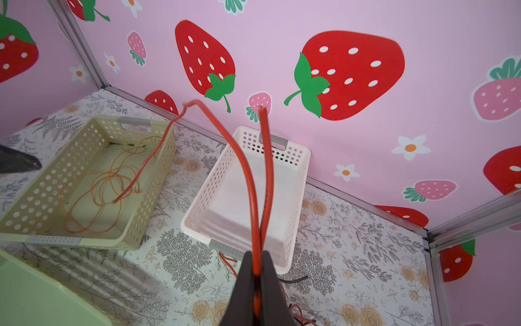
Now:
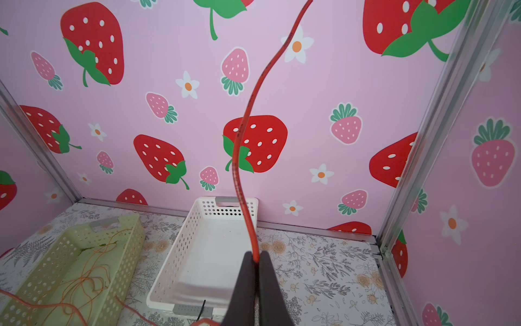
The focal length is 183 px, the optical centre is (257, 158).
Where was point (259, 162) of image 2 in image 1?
[333, 106]
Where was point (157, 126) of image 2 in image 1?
[212, 12]
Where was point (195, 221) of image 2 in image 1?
[232, 151]
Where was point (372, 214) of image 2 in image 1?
[442, 210]
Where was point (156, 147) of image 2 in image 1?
[203, 45]
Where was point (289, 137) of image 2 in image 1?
[397, 84]
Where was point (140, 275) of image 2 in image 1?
[170, 189]
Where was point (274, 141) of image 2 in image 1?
[373, 83]
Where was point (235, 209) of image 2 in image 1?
[279, 152]
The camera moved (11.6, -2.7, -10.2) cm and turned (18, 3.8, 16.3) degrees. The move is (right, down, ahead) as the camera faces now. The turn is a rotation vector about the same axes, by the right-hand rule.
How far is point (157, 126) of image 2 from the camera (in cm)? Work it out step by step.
Same point in image 1: (212, 12)
Lens distortion: small, but non-square pixels can throw off triangulation
Estimated depth ≈ 54.0 cm
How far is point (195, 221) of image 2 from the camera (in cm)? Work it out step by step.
Same point in image 1: (232, 151)
Lens distortion: small
Without the rotation = (232, 151) rotated by (-18, -3.8, -16.3) degrees = (226, 219)
Shift in x = 226 - 195 = 31 px
Pixels from centre = 226 - 257 = -31 px
Depth = (focal length × move right - pixels from centre × move ahead) / shift = (183 × 11.6 - (-31) × (-10.2)) / 31 = (2122.8 - 316.2) / 31 = 1806.6 / 31 = 58.3 cm
